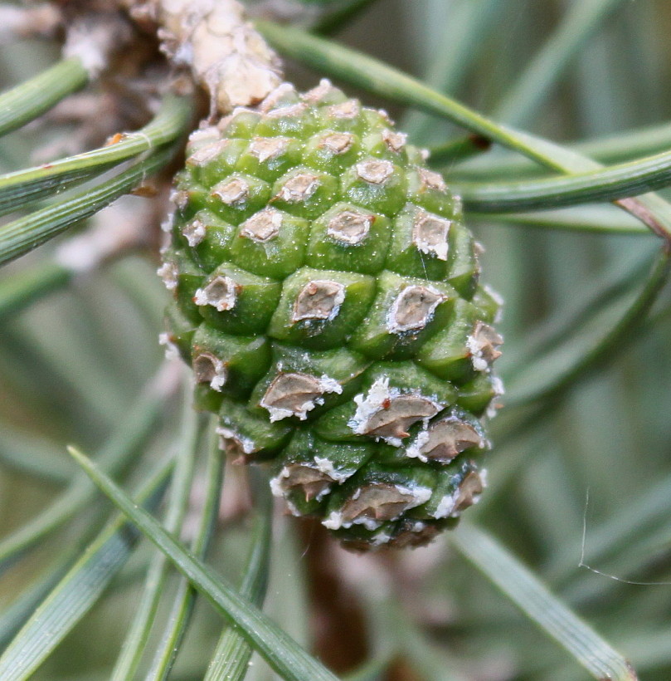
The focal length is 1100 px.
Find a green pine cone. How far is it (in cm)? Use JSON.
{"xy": [335, 313], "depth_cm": 7.1}
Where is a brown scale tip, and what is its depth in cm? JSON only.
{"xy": [398, 416], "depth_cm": 7.2}
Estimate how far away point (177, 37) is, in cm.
8.6
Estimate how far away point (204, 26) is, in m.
0.084
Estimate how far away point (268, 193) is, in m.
0.073
